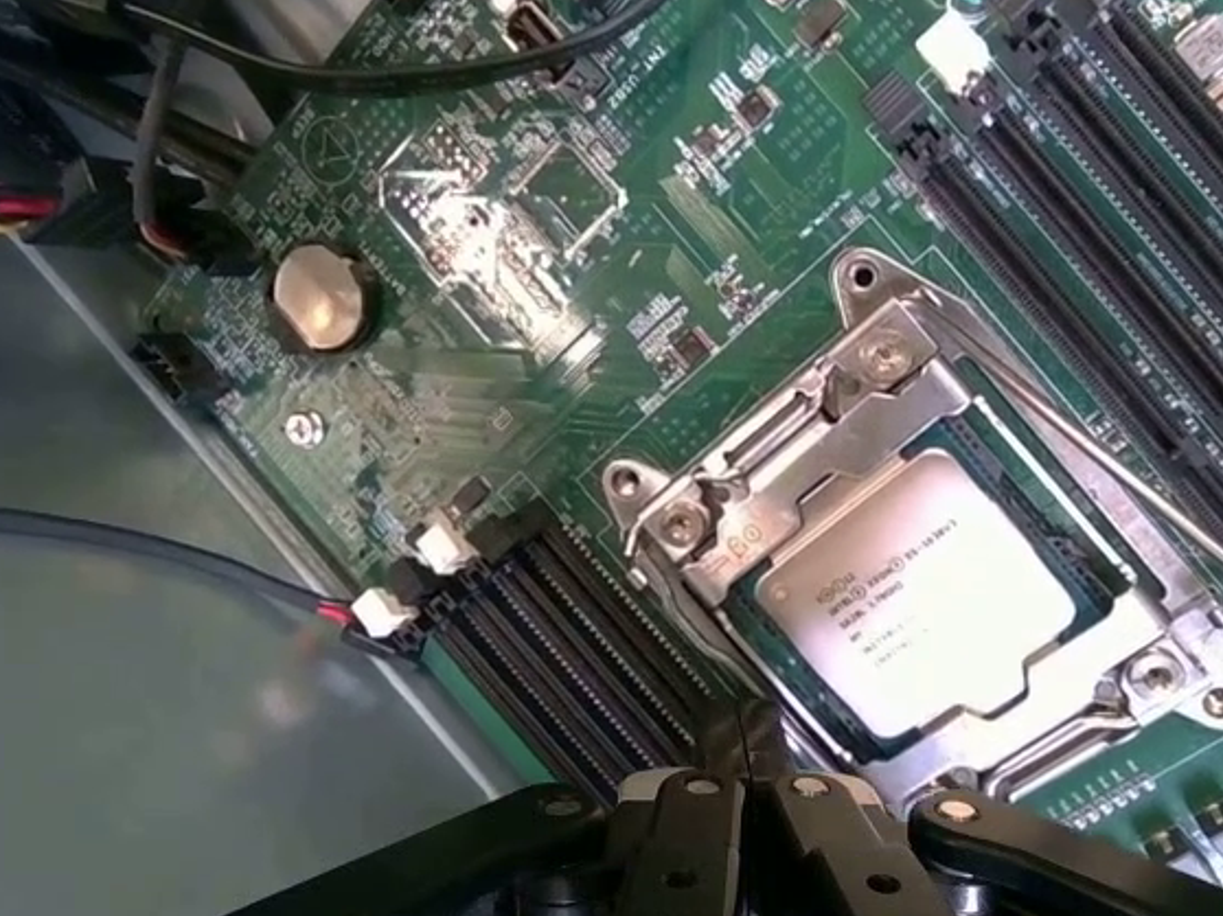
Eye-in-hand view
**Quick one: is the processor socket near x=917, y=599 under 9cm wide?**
yes

